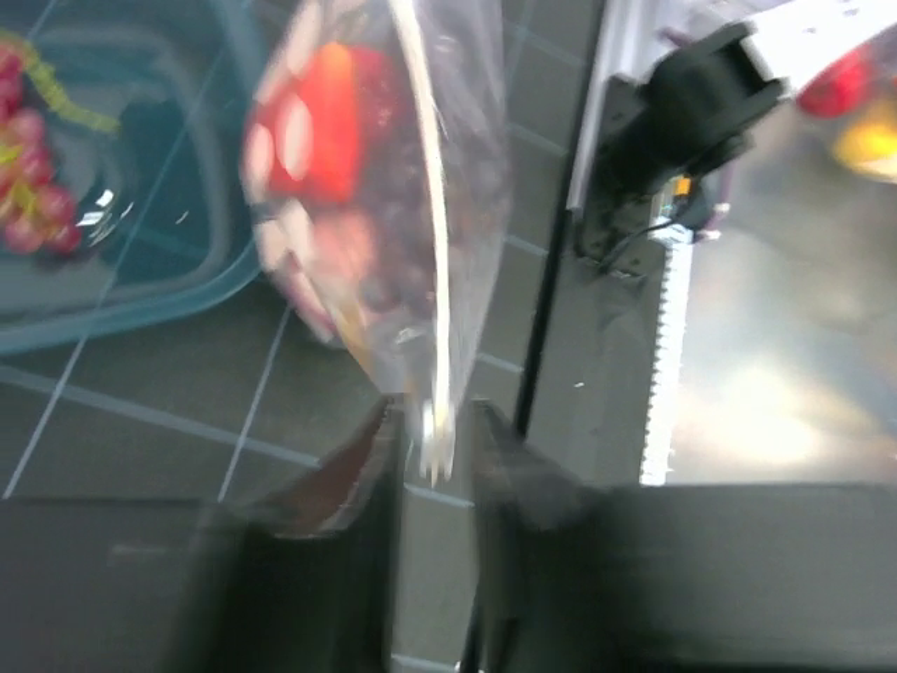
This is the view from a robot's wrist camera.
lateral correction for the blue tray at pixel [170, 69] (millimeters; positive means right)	-193
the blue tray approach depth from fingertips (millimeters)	315
